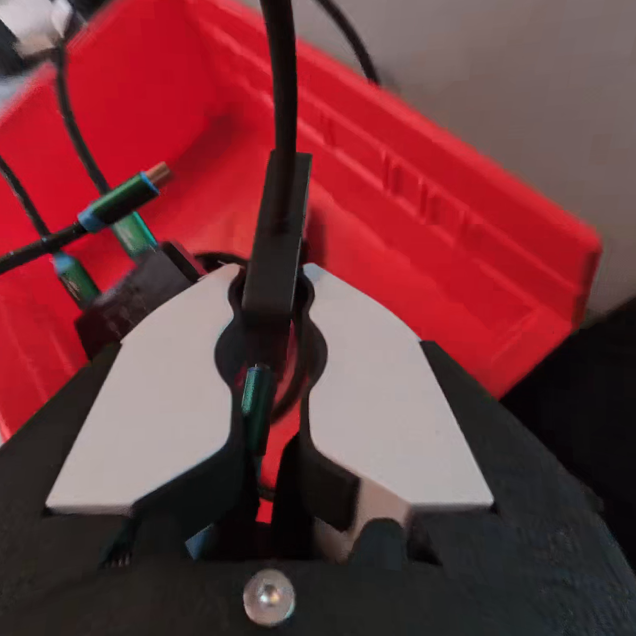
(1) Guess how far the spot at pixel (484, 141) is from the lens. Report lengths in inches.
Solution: approx. 10.9 inches
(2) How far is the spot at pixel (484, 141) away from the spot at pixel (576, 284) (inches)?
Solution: approx. 5.9 inches
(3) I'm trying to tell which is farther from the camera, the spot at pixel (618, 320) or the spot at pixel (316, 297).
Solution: the spot at pixel (618, 320)
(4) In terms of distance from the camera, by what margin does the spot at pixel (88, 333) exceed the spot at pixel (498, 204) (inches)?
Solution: approx. 2.8 inches
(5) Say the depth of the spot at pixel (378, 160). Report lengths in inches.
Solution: approx. 8.3 inches
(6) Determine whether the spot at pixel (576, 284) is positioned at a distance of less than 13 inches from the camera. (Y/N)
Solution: Y
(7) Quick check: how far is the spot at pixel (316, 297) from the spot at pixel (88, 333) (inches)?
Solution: approx. 7.3 inches
